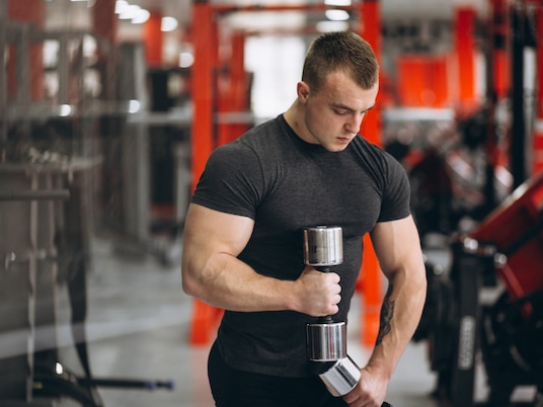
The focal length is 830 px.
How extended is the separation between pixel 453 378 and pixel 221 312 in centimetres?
248

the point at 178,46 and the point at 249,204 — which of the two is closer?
the point at 249,204

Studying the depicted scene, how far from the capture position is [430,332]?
4.17 meters

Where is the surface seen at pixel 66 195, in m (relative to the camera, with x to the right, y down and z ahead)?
(-0.77, -0.03, 3.13)

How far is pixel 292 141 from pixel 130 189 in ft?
23.1

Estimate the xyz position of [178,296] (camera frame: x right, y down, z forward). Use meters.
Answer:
(-0.78, 0.78, 6.99)

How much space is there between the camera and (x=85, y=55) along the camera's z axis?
293 inches

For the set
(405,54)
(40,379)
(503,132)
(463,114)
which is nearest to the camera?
(40,379)

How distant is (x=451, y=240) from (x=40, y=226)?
193cm

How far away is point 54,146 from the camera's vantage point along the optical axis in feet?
15.4

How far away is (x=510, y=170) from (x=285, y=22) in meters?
2.58

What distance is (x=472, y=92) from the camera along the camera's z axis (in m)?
13.4

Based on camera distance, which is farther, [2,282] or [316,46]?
[2,282]

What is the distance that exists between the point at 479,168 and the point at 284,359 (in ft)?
35.0

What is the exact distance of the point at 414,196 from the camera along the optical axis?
876 centimetres

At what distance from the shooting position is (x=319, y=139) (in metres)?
1.97

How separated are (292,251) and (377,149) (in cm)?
35

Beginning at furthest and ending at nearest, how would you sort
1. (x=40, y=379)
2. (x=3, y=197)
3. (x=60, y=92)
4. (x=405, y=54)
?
1. (x=405, y=54)
2. (x=60, y=92)
3. (x=40, y=379)
4. (x=3, y=197)

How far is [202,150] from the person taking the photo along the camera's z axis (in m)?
5.27

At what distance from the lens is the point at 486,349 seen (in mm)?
3876

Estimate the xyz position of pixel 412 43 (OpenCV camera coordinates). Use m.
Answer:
(2.64, -3.00, 15.54)

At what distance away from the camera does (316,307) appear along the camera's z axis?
1.88 meters

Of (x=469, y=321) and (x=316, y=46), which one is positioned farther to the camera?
(x=469, y=321)
